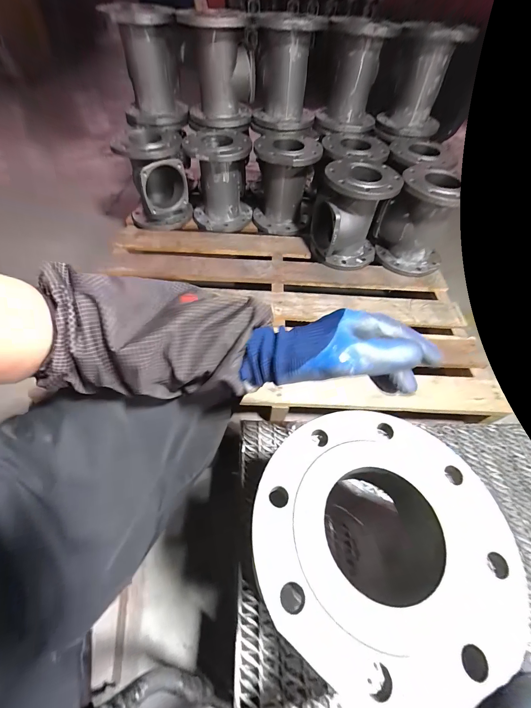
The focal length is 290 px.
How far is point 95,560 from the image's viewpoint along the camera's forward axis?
30.6 centimetres

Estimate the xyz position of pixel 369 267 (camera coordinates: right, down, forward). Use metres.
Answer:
(0.332, -0.279, 0.940)

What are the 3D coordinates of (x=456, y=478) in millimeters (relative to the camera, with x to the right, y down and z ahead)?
(177, 116, 273)

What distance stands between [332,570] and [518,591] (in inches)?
5.60

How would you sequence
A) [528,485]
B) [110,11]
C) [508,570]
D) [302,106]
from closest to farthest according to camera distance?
[508,570] → [528,485] → [110,11] → [302,106]

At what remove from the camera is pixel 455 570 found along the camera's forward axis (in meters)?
0.23

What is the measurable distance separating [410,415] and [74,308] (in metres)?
0.29

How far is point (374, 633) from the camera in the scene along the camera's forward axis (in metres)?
0.20

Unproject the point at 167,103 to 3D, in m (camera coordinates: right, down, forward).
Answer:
(-0.306, -0.784, 0.917)

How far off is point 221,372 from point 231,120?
104.3 cm

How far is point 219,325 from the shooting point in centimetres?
27.3

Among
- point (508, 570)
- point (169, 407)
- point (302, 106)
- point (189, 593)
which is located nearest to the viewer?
point (508, 570)

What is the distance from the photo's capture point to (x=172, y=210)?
1013 mm

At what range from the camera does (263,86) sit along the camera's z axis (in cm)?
97.2

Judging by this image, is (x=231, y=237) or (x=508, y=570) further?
(x=231, y=237)

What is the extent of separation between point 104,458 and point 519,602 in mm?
381

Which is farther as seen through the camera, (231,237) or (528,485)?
(231,237)

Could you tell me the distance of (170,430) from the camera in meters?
0.34

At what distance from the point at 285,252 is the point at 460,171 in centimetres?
54.9

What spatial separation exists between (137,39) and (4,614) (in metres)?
1.15

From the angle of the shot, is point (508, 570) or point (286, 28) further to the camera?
point (286, 28)

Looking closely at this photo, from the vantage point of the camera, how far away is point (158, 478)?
34.6 centimetres

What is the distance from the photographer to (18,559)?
0.878 ft
